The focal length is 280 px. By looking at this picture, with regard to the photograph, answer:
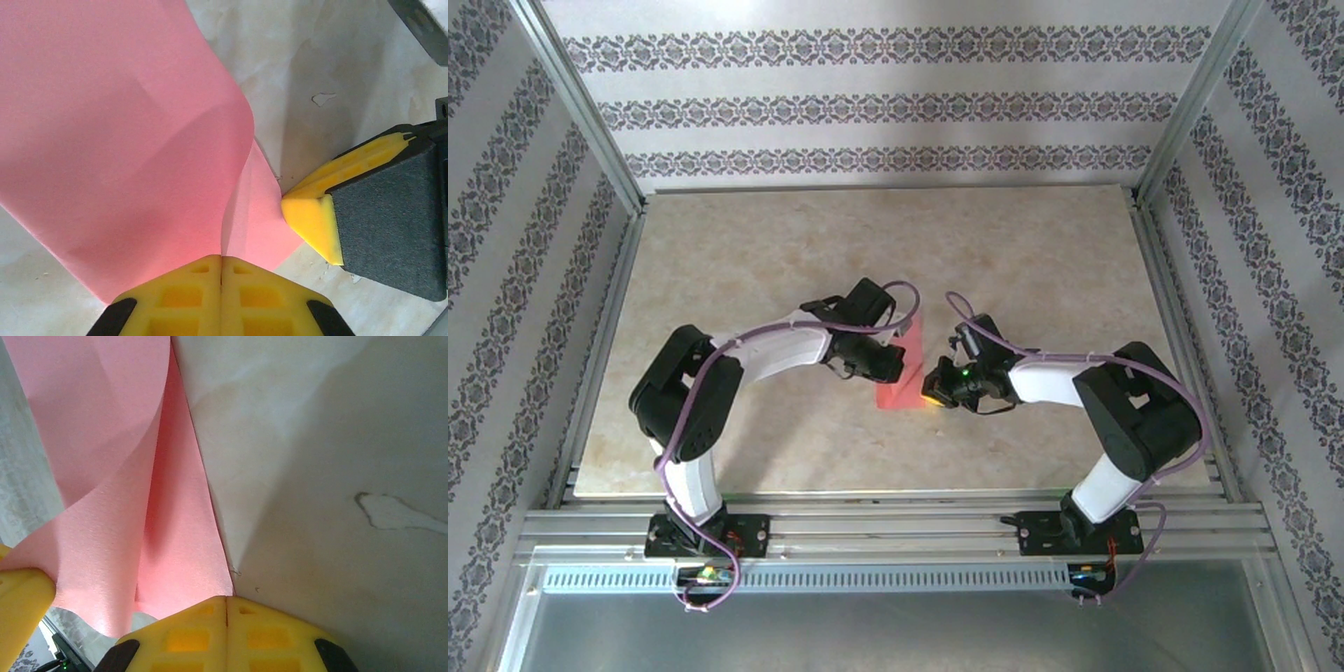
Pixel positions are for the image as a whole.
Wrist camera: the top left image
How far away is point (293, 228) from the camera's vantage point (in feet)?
0.455

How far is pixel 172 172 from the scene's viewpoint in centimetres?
12.0

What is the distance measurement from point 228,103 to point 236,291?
83 mm

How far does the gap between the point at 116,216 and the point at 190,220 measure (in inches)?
1.27

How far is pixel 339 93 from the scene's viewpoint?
15.1cm

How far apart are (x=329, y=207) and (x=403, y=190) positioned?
0.026 m

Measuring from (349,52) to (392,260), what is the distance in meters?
0.110

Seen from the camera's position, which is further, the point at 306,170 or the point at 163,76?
the point at 306,170

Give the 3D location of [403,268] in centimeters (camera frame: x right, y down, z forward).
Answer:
(7.0, 3.7, 10.3)

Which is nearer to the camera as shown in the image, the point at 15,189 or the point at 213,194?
the point at 15,189

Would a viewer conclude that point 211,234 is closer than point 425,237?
No

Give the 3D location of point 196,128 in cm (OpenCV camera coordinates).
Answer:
(-1.0, -1.8, 12.1)

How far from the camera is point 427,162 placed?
3.50 inches

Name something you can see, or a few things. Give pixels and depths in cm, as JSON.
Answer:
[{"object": "sheet", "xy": [125, 140], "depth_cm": 11.1}]

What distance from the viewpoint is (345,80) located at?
152mm

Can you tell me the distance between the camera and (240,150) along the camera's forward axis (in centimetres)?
13.1

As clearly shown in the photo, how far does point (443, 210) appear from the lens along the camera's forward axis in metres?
0.096

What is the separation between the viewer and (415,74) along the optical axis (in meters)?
0.174
